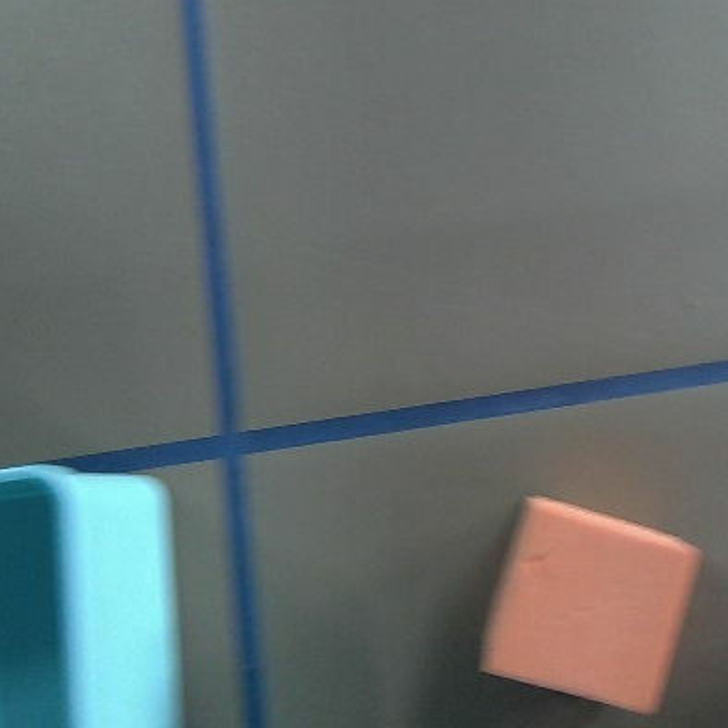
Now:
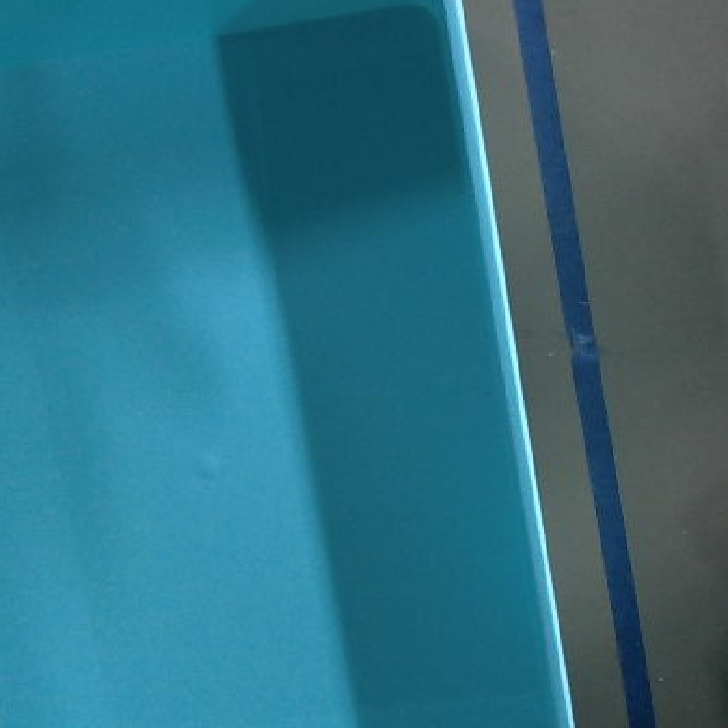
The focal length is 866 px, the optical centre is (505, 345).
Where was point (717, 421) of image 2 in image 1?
out of view
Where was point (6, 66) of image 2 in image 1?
out of view
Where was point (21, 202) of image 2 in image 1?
out of view
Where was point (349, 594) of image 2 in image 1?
out of view
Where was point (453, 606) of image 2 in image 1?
out of view
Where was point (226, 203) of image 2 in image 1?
out of view
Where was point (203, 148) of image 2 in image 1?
out of view
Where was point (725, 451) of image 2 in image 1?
out of view
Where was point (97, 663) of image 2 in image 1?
out of view
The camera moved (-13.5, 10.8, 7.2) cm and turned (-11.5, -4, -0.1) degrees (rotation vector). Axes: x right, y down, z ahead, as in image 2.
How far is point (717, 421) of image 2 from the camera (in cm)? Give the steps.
Match in image 1: out of view, so can't triangulate
Depth by eye: about 31.0 cm
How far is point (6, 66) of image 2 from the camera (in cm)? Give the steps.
Match in image 1: out of view, so can't triangulate
Depth by eye: about 29.7 cm
